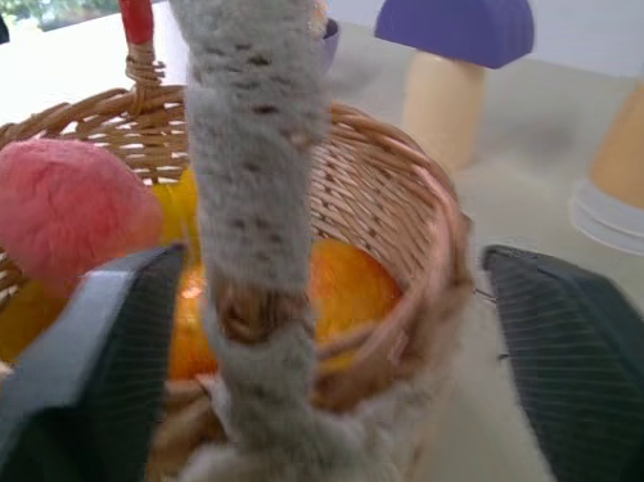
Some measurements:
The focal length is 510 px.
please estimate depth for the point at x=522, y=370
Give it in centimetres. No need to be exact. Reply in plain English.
The point at x=522, y=370 has a depth from the camera of 9 cm.
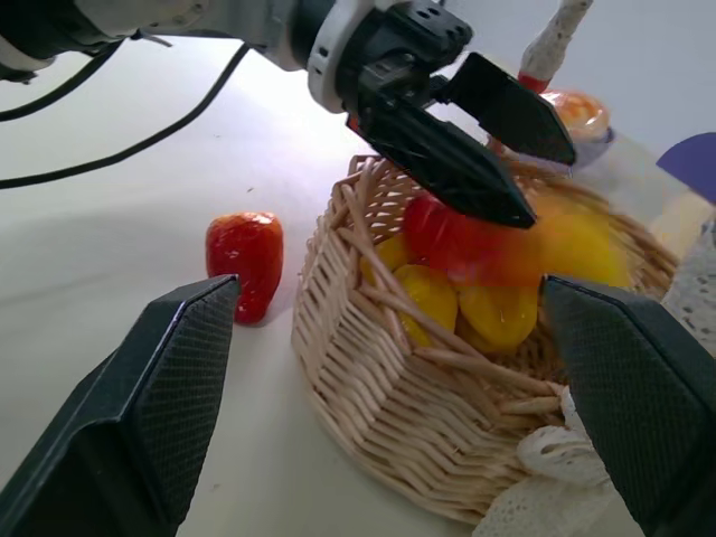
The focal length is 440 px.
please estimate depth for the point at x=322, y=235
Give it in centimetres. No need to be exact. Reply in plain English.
The point at x=322, y=235 has a depth from the camera of 21 cm.
